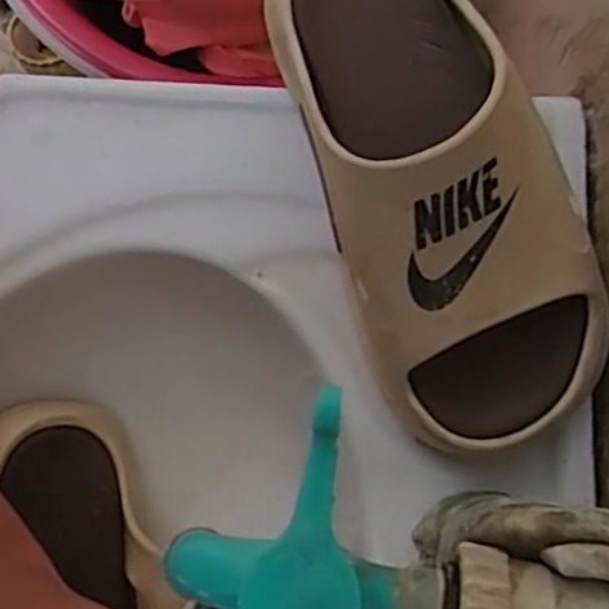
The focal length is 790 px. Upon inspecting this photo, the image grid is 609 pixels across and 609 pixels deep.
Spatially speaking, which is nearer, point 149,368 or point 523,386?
point 523,386

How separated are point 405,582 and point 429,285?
5.98 inches

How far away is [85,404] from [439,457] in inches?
8.49

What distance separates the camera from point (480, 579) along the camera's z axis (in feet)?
0.691

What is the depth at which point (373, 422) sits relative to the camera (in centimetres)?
41.5

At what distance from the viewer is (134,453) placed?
50.5cm

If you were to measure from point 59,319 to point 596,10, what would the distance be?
34.6 centimetres

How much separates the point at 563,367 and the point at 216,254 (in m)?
0.184

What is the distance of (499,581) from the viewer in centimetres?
21.1

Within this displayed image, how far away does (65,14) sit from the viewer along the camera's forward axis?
1.776 ft

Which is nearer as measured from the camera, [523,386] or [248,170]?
[523,386]

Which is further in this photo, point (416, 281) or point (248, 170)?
point (248, 170)

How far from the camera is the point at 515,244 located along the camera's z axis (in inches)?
13.71

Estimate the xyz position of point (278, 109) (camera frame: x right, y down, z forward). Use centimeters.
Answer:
(-1.5, -10.8, 43.1)

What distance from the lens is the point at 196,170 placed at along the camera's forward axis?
427 millimetres

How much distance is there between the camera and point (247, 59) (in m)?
0.564

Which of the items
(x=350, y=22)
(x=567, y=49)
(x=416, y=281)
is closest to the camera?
(x=416, y=281)

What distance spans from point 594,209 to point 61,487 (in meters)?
0.337

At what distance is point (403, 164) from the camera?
1.063 ft

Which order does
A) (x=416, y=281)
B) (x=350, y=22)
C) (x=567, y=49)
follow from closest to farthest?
(x=416, y=281) → (x=350, y=22) → (x=567, y=49)

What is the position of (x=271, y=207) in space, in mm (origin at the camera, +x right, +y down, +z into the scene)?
(-18, -52, 423)

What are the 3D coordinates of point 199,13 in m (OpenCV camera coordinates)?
(-0.075, -0.207, 0.552)

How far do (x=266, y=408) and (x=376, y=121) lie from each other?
0.177m
